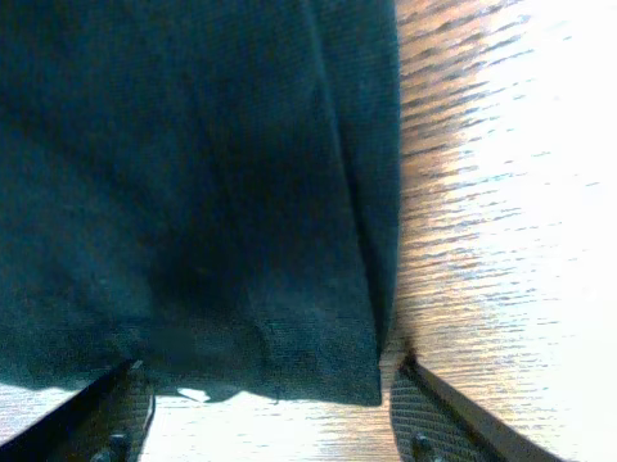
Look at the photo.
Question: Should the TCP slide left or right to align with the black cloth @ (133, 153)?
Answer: Left.

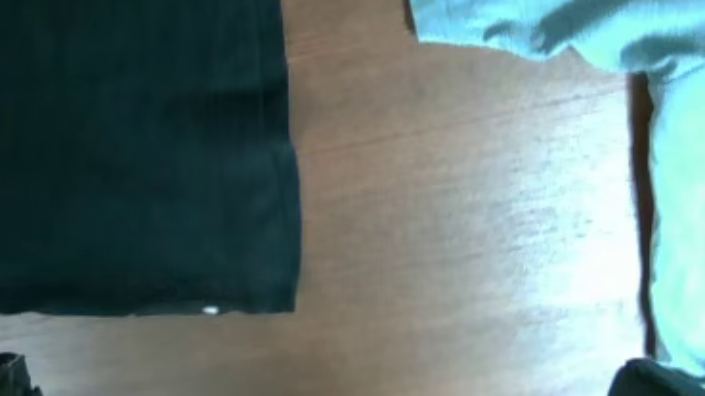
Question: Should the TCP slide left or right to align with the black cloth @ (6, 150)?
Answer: Left.

